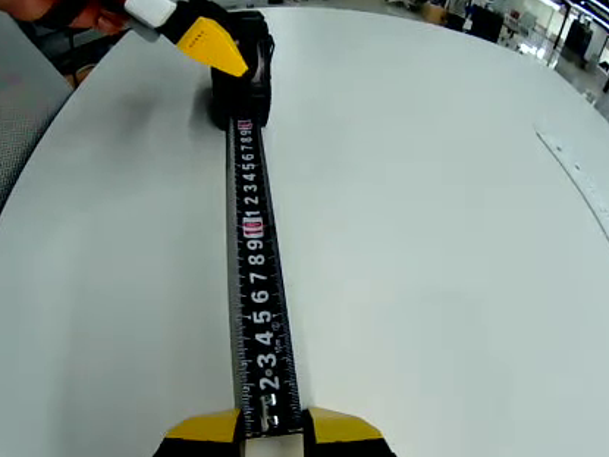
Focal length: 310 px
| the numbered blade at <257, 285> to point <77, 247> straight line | 0.12 meters. |
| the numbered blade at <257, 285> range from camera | 0.14 meters. |
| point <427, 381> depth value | 0.13 meters. |
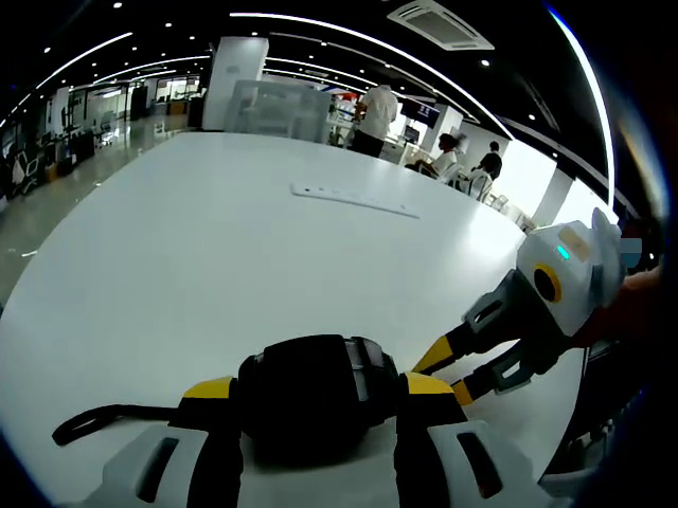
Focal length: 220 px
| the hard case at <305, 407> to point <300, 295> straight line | 0.14 meters. |
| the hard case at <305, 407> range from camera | 0.07 meters. |
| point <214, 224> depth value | 0.26 meters. |
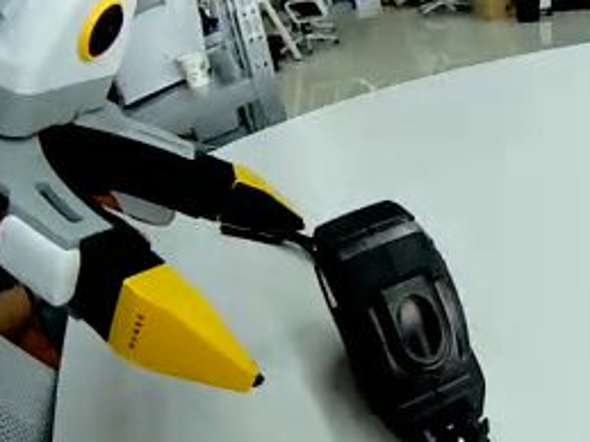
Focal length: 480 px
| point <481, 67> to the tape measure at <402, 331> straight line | 0.53 meters. |
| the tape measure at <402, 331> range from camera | 0.18 meters. |
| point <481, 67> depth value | 0.59 meters. |
